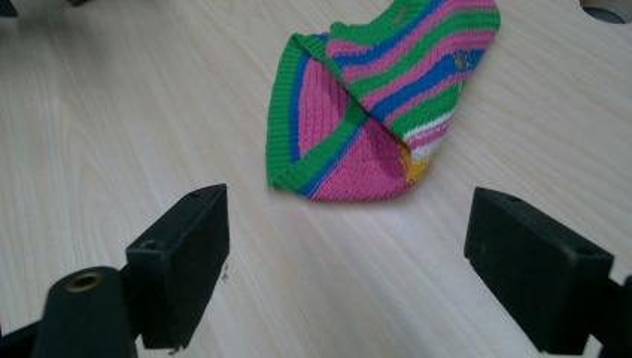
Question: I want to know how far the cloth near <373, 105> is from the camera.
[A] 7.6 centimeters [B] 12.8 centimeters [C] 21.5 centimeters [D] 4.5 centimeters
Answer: [C]

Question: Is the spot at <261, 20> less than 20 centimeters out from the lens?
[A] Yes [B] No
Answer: [B]

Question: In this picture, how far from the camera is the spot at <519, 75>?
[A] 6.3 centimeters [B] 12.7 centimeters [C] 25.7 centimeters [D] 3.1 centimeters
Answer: [C]

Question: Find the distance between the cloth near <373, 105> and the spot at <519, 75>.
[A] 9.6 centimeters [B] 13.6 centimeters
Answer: [B]

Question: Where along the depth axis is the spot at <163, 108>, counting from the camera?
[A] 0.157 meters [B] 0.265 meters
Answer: [B]

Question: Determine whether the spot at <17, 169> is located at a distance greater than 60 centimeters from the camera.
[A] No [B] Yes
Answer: [A]

